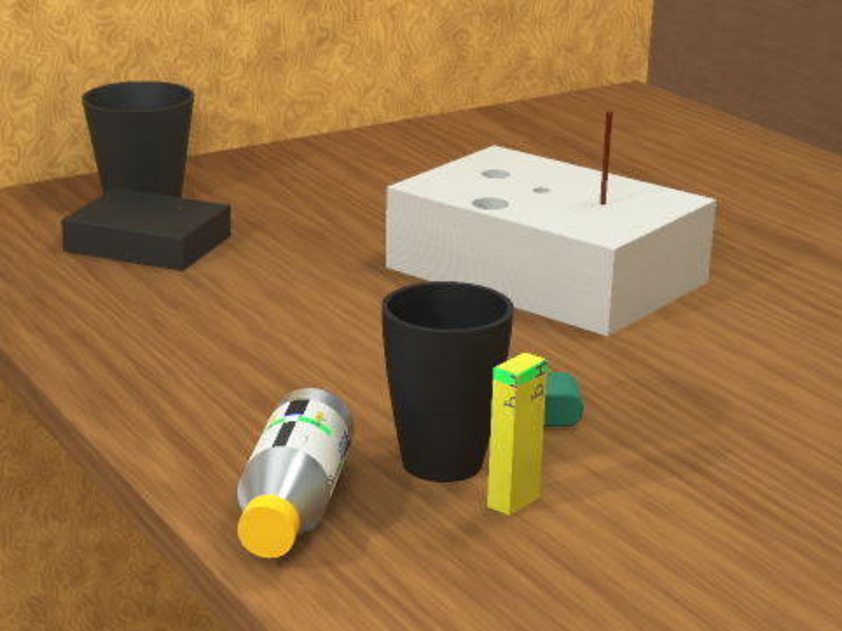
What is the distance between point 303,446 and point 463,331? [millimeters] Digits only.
106
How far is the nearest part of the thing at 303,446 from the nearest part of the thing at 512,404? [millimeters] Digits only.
80
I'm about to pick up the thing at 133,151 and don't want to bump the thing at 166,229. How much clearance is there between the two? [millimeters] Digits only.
20
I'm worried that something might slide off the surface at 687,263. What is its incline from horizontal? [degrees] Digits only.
90
